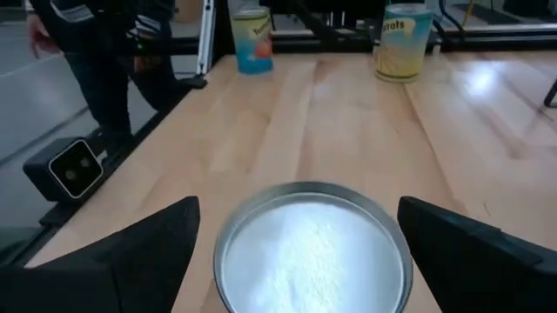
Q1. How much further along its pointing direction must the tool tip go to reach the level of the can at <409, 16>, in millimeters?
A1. Something like 325 mm.

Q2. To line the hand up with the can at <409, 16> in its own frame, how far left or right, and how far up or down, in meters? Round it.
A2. It's 0.17 m to the right and 0.10 m up in the gripper's frame.

